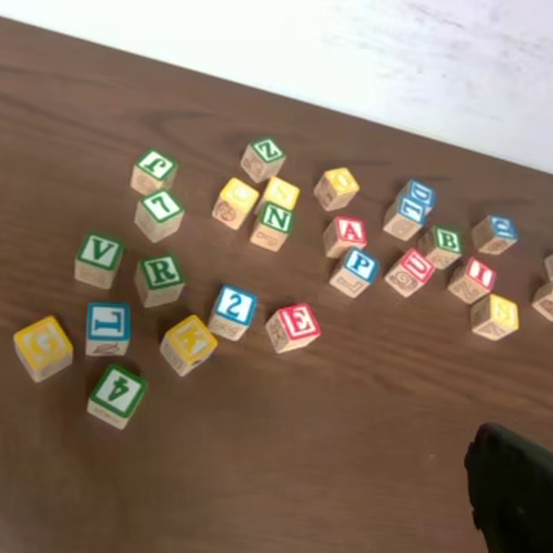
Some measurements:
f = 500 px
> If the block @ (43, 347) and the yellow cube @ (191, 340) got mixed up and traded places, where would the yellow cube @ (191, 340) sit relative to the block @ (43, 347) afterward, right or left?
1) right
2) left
2
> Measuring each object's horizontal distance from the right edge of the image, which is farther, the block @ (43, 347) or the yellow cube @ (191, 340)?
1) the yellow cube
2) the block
2
